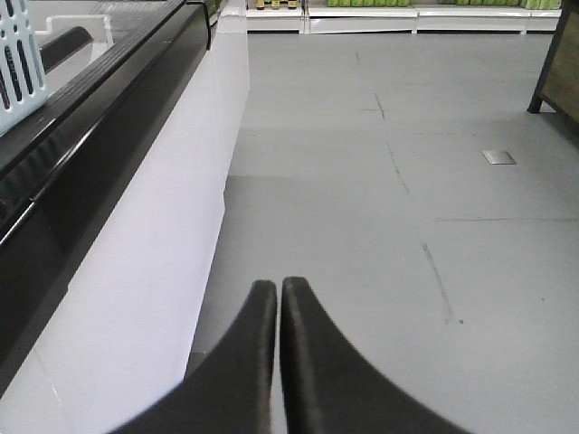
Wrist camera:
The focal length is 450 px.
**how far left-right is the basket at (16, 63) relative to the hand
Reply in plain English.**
Probably 8.2 in to the left.

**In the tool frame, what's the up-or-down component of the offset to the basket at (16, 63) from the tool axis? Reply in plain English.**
Move 1.5 in up.

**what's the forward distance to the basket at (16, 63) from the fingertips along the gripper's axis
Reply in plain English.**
That'd be 11.0 in.

